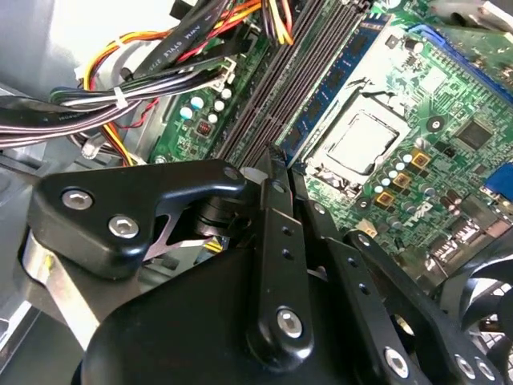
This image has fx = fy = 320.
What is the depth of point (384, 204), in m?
0.237
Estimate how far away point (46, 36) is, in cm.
19.8
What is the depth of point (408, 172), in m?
0.230
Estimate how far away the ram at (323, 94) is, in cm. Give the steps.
Physical size ≈ 7.5 cm
Edge pixels: (285, 151), (375, 19)
Apparent size = √((375 - 285)² + (151 - 19)²) = 160 px
Depth = focal length × physical size / apparent size = 320 × 7.5 / 160 = 15.0 cm
